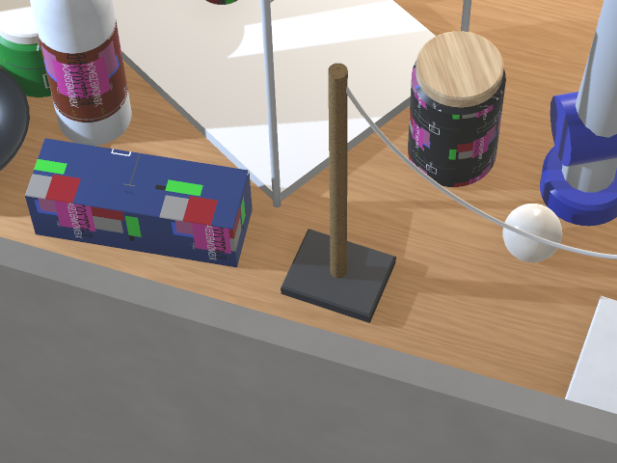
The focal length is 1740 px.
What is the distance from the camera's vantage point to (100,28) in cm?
163.0

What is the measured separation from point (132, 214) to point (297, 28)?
1.020ft

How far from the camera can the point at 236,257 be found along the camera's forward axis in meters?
1.67

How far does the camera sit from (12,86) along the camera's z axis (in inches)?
69.31

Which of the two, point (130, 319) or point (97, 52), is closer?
point (130, 319)

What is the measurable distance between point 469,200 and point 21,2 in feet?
1.60

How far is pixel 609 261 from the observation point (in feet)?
5.52

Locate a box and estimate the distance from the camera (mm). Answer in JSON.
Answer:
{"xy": [140, 202], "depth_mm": 1646}

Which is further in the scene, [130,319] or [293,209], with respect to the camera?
[293,209]

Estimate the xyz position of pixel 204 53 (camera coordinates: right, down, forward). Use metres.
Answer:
(-0.108, -0.185, 1.810)

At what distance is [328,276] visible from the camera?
1.66 meters

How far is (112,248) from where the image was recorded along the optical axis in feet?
5.58

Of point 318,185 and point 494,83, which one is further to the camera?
point 318,185

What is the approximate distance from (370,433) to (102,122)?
26.11 inches

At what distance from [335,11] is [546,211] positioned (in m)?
0.34

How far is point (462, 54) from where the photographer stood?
1638 millimetres

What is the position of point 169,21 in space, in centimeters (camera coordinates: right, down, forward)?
(-14.7, -22.1, 183.4)

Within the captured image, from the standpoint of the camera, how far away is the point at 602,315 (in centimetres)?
163.4
